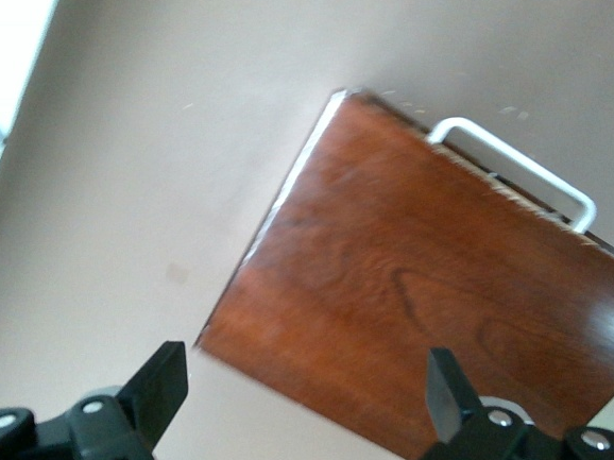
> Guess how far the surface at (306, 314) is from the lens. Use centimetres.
~35.3 cm
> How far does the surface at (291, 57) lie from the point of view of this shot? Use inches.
~19.4 in
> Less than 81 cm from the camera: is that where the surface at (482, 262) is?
yes
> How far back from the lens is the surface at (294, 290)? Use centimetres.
~34.8 cm
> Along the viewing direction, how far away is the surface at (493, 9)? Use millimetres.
~462 mm
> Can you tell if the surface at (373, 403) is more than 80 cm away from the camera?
no
